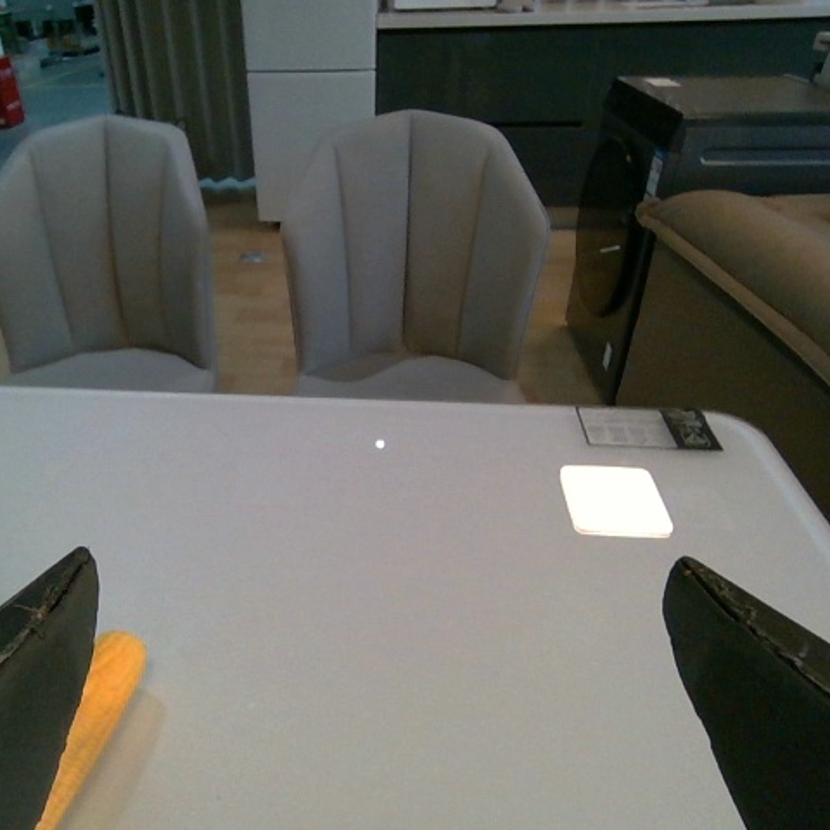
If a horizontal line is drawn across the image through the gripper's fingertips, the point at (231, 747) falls below it.
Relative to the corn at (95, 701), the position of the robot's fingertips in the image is higher.
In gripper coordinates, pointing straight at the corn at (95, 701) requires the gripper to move down.
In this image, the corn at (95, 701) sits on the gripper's left.
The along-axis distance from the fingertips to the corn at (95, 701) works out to 0.206 meters.
